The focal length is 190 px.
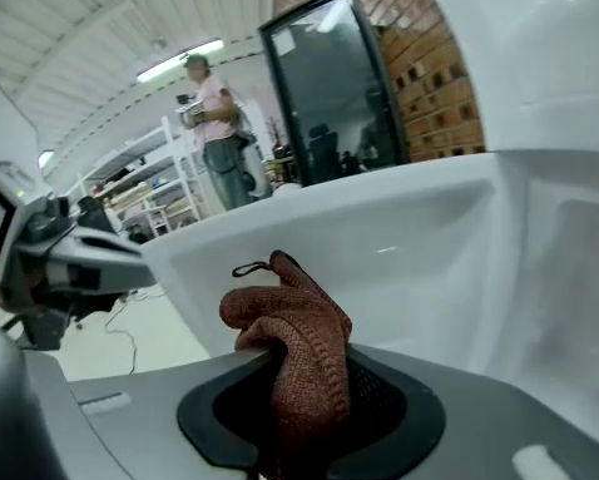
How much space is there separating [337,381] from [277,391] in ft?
0.099

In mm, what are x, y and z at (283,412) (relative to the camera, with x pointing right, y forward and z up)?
(-9, 71, -83)

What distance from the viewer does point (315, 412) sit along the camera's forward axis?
0.220 ft

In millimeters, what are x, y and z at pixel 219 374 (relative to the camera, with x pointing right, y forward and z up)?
(-32, 62, -52)

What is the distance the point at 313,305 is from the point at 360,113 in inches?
24.48

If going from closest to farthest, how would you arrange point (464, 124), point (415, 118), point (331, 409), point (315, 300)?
point (331, 409) → point (315, 300) → point (464, 124) → point (415, 118)

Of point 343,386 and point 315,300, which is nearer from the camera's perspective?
point 343,386

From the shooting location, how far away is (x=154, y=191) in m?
2.511

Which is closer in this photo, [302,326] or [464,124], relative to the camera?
[302,326]

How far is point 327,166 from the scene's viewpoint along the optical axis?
629 millimetres

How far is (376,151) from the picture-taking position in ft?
1.755

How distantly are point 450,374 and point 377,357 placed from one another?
0.033 metres

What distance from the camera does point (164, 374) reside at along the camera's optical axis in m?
0.055

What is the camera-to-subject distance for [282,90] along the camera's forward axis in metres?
0.571

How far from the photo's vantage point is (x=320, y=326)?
0.090 meters

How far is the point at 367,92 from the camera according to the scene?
0.473m

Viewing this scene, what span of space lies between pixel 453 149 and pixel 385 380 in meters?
0.665

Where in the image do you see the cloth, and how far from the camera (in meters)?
(291, 341), 0.083 meters
